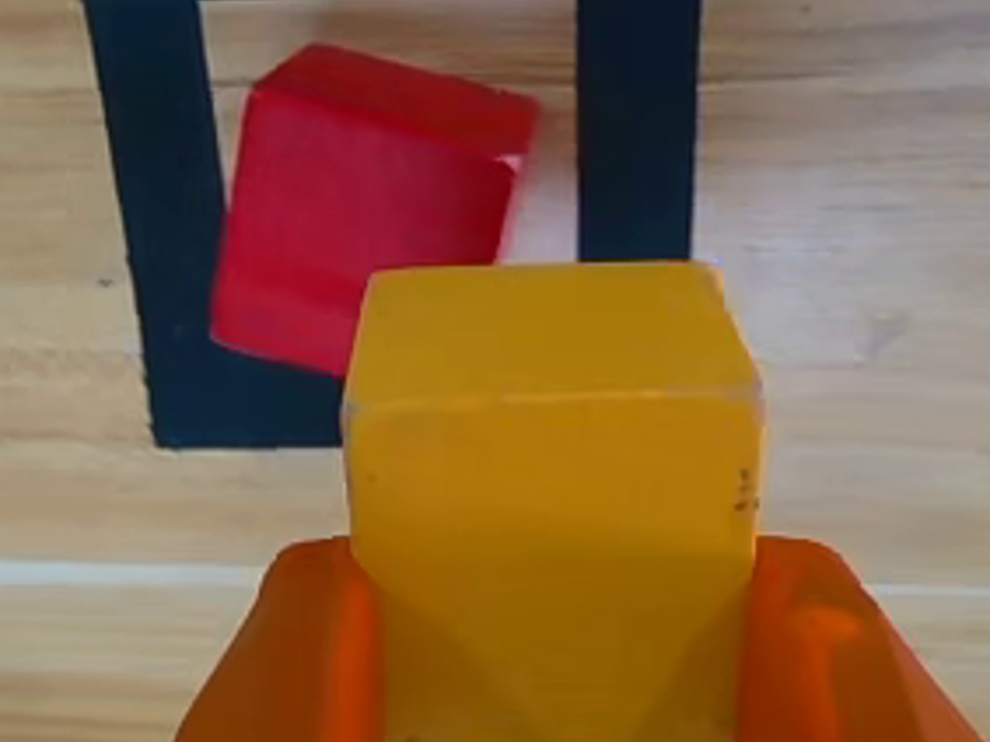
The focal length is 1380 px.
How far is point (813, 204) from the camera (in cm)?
23.1
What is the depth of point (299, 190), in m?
0.20
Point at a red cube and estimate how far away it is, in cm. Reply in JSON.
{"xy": [379, 166], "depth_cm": 19.3}
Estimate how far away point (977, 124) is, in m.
0.22
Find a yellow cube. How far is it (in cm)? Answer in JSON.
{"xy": [550, 421], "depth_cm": 12.6}
